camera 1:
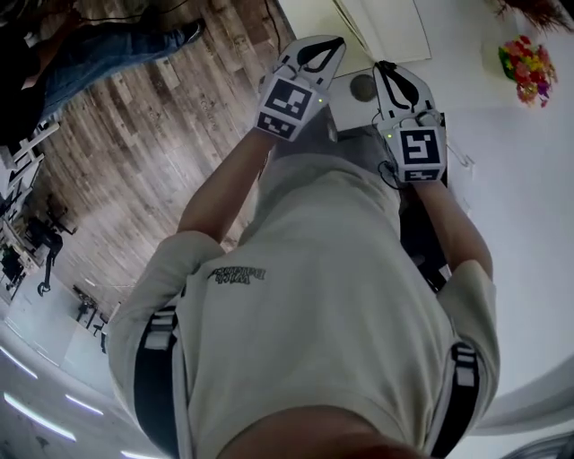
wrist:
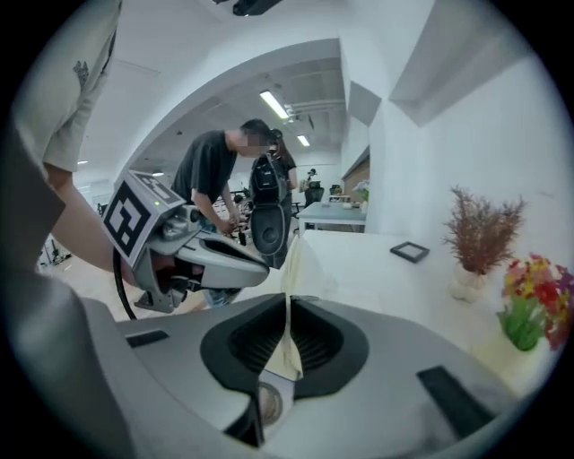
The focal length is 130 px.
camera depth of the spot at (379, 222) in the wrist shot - 656 mm.
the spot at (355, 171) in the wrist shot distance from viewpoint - 2558 mm.
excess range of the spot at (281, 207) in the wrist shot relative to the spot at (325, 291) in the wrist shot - 845 mm.
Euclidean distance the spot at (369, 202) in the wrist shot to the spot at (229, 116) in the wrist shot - 3871 mm.
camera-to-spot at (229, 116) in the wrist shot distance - 2709 mm.
